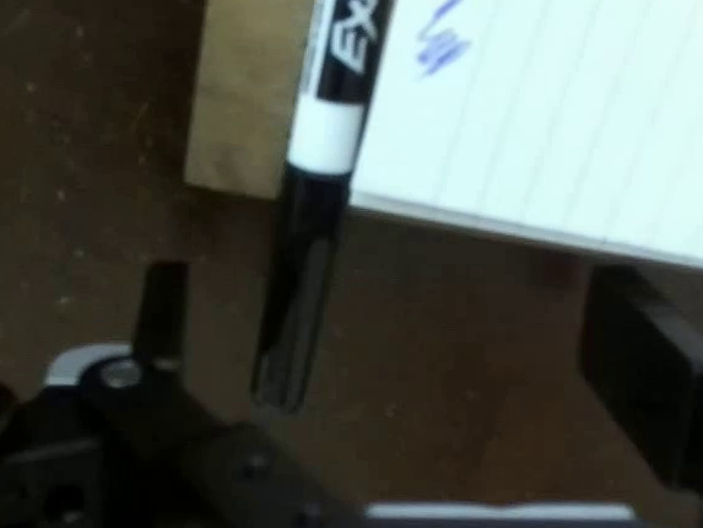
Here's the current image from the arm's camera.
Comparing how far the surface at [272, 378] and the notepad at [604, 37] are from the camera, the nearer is the notepad at [604, 37].
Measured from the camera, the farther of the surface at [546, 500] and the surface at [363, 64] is the surface at [546, 500].
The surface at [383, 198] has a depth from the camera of 15.2 cm.
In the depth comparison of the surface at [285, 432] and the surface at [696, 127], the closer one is the surface at [696, 127].
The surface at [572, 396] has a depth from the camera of 19.8 cm.
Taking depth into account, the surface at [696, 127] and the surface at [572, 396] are 6.9 cm apart.
